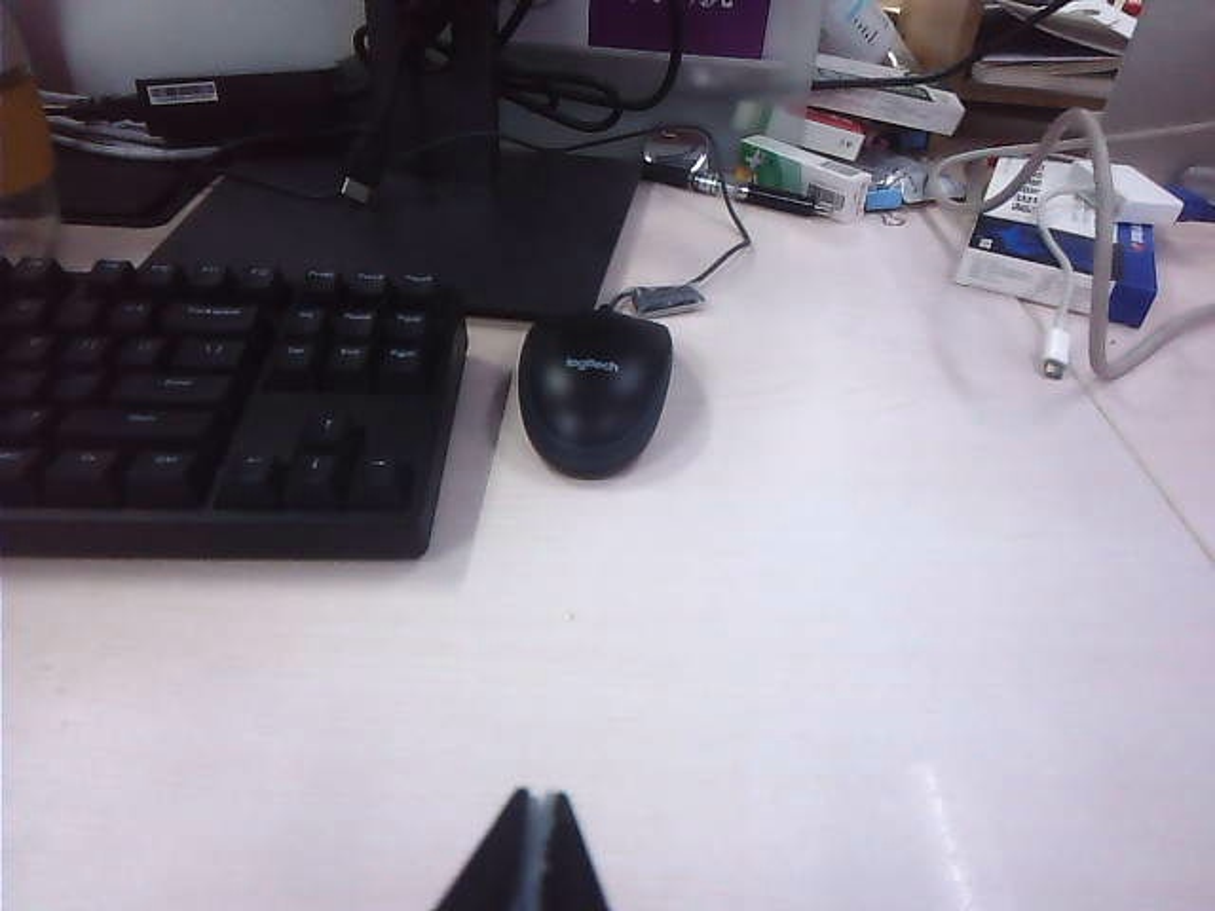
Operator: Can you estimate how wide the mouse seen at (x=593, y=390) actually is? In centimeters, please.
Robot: 5.8 centimeters
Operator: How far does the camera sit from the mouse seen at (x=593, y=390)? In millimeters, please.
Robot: 321 millimeters
